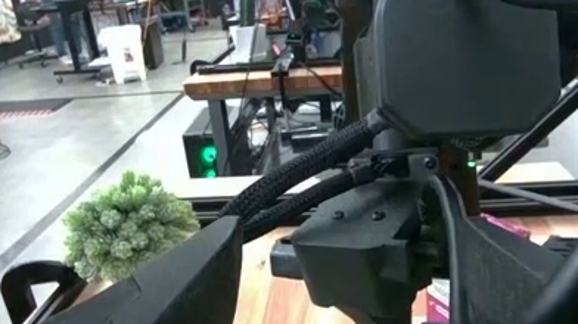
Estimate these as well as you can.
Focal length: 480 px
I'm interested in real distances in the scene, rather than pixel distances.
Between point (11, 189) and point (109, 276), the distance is 3.1 m.
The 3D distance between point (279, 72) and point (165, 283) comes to 1.6 m.
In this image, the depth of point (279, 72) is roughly 1.6 m.
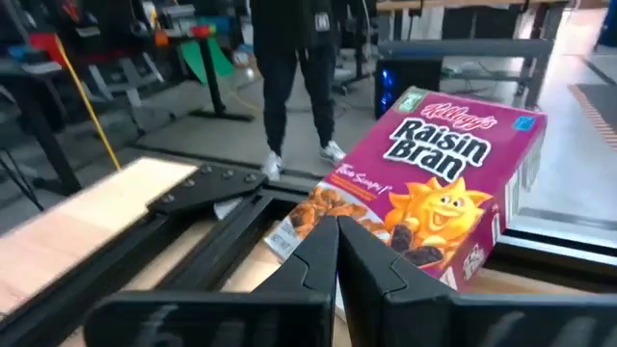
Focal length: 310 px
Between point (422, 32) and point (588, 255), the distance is 2.8 m.
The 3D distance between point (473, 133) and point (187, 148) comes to 2.4 m.
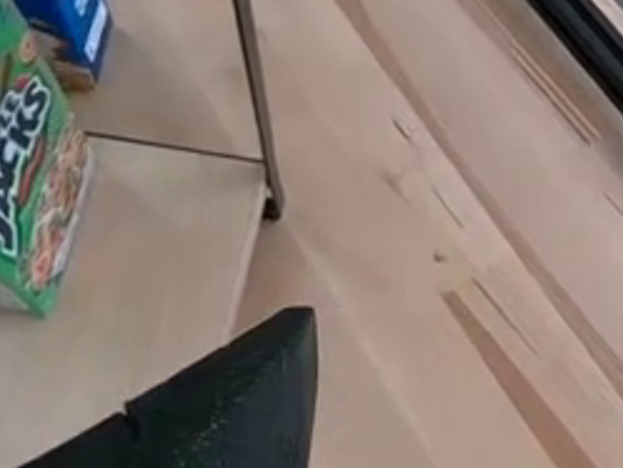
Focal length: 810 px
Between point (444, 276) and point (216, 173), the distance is 0.1 m.
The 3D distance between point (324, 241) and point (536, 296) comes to 0.1 m.
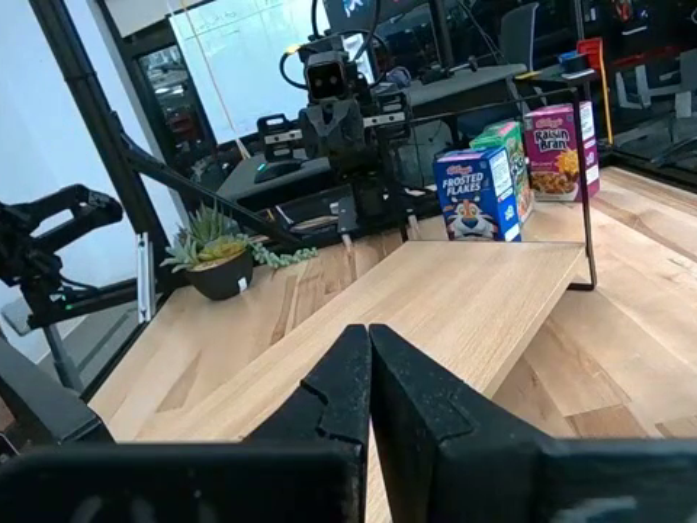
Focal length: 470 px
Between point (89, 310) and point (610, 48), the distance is 2.5 m.
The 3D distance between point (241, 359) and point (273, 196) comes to 0.7 m.
